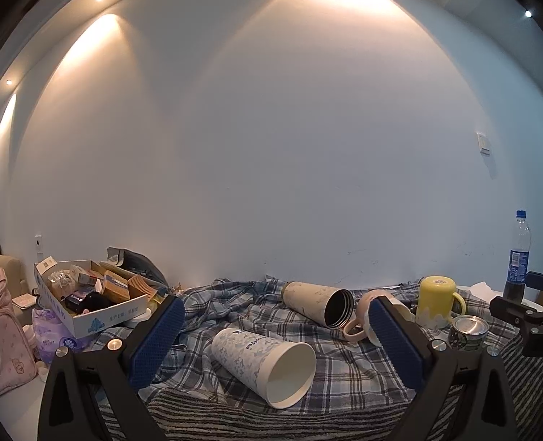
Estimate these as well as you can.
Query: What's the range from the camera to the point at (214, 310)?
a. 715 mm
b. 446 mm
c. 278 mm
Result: b.
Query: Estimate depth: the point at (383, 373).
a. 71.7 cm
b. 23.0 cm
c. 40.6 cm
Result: b.
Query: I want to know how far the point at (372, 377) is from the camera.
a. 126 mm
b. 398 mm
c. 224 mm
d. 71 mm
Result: c.
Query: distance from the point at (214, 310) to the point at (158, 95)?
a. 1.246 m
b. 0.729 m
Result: b.
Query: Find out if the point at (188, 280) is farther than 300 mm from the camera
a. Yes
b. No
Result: a.
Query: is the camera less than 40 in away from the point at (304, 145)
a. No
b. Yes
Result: b.
